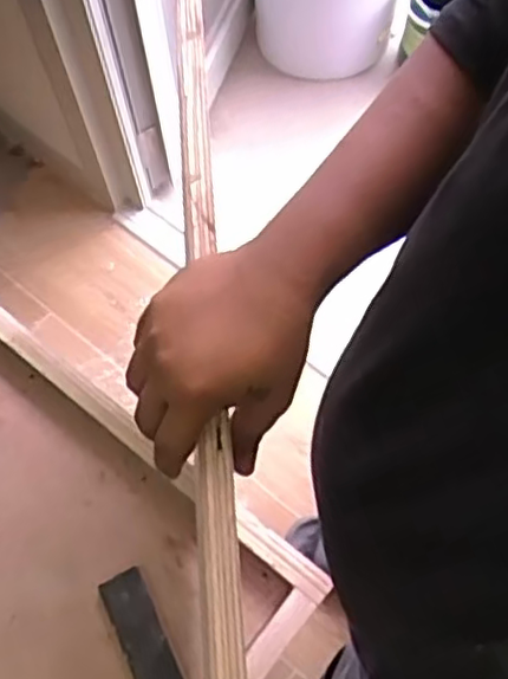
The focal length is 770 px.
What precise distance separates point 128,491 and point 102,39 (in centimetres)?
78.3

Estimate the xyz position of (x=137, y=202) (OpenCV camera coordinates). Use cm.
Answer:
(-24.5, -28.7, 159.9)

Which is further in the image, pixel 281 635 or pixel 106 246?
pixel 106 246

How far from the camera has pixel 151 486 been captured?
1053mm

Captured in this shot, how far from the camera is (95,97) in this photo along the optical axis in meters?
1.48

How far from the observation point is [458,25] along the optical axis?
1.498ft

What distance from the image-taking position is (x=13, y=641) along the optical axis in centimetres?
98.8

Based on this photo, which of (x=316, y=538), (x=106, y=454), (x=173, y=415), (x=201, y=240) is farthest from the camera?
(x=316, y=538)

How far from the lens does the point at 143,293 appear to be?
151.5 centimetres

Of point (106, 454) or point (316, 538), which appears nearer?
point (106, 454)

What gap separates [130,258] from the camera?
60.22 inches

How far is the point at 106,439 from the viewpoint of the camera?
1061 mm

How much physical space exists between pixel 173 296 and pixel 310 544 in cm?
95.6

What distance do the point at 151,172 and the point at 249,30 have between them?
45.4cm

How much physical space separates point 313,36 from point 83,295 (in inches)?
27.61

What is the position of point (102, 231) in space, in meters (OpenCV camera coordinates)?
(-0.308, -0.220, 1.542)

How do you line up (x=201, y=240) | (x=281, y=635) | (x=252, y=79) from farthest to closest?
(x=252, y=79) → (x=281, y=635) → (x=201, y=240)

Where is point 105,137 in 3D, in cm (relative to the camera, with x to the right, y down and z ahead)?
(-30.4, -41.2, 154.7)

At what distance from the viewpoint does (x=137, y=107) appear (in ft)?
4.67

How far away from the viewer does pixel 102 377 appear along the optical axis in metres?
1.47

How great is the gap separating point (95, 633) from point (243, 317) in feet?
2.35

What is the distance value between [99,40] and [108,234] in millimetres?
385

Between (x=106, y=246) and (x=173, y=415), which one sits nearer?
(x=173, y=415)
